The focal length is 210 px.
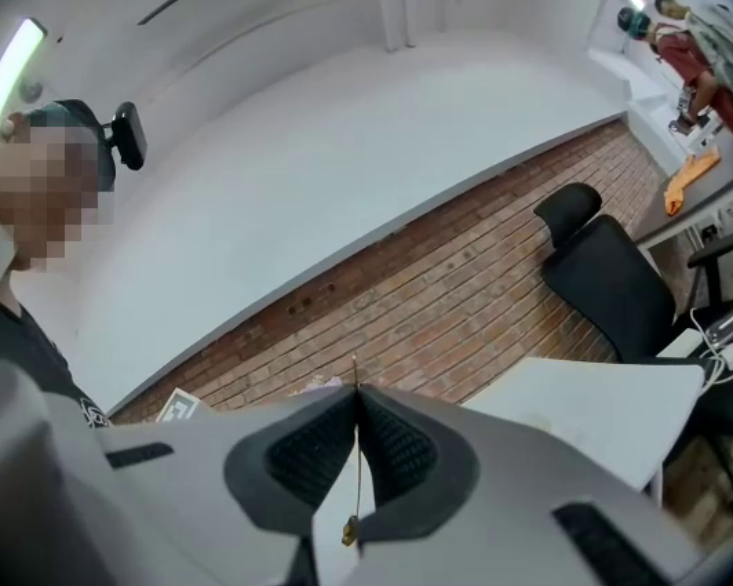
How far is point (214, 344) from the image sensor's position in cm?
89.3

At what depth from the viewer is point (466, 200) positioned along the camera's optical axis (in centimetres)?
86.7

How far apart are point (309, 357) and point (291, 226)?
1.775 feet

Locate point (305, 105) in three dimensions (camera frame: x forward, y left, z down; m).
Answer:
(1.008, 0.380, -1.189)

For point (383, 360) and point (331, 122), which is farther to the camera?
point (331, 122)

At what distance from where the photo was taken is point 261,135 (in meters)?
0.99

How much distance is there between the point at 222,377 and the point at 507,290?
1337 mm

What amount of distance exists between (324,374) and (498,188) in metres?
1.17

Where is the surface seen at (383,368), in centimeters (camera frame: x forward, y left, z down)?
(76.8, -6.6, 28.8)

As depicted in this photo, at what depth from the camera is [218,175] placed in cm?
96.5

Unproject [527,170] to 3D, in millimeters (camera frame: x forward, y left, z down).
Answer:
(862, -871, -647)

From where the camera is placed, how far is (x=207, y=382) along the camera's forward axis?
0.85 m

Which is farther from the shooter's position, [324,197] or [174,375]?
[174,375]

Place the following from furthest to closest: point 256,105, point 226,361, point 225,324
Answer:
point 256,105
point 226,361
point 225,324

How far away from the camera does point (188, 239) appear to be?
88.7 centimetres

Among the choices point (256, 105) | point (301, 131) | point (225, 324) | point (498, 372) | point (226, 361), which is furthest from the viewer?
point (256, 105)

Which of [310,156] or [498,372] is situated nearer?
[498,372]

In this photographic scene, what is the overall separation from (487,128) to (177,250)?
1.75 m

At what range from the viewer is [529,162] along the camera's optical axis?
87.0cm

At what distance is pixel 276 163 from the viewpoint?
2.953ft

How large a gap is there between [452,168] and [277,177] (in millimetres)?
800

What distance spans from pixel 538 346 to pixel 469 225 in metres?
0.58

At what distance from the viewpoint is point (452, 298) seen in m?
0.79
